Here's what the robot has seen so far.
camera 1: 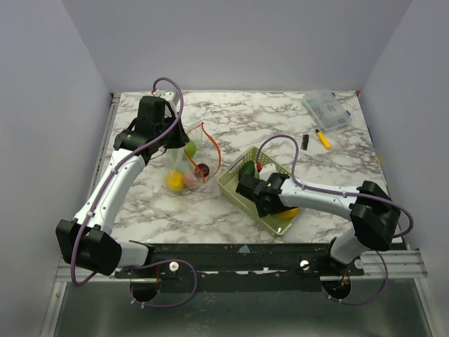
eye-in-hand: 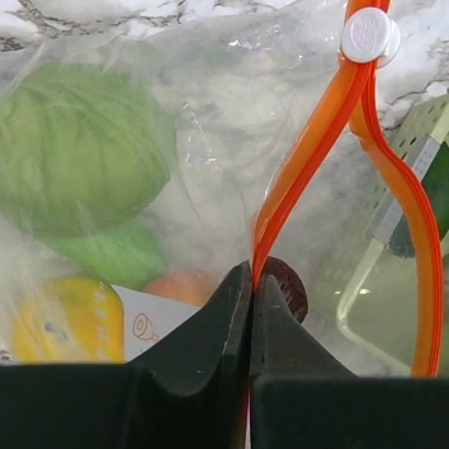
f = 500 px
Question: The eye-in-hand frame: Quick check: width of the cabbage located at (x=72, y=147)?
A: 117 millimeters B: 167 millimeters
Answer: A

